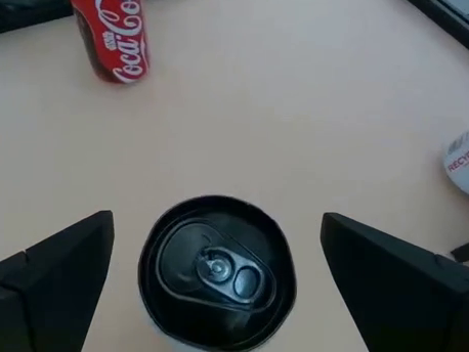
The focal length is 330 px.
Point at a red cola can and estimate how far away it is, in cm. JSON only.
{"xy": [108, 3], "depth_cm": 27.8}
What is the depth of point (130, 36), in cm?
31.3
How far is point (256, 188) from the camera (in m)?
0.302
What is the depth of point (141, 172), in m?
0.310
